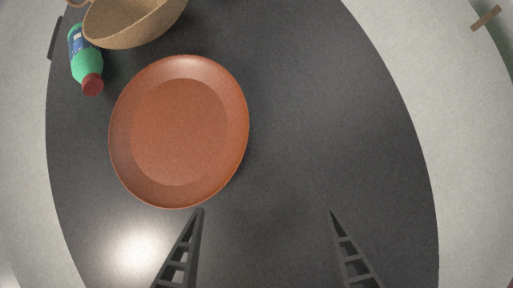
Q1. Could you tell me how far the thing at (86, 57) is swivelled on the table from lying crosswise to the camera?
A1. 52 deg.

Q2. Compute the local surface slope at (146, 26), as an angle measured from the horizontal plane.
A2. 81 deg.

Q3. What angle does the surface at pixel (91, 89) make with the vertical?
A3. 0 deg.

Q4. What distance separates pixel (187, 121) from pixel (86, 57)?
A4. 17.4 cm.

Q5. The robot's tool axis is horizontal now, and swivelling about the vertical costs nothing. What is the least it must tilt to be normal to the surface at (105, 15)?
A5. 26 deg.

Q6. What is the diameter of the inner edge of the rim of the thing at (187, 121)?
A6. 15.7 cm.

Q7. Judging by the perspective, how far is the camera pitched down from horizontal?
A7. 83 deg.

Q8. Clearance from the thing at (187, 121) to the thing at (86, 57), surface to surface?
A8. 4.4 cm.

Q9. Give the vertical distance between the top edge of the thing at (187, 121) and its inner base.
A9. 1.5 cm.

